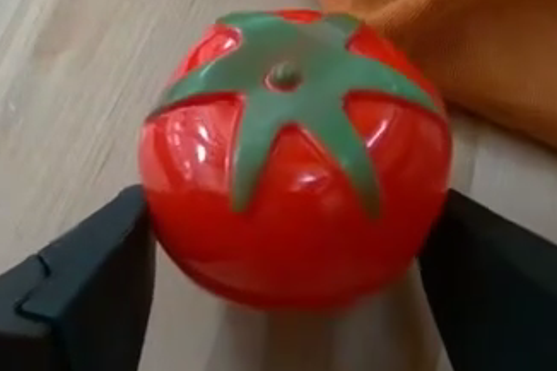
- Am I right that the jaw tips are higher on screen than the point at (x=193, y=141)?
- no
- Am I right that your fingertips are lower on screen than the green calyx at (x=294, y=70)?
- yes
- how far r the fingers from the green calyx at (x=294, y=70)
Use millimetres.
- 36 millimetres
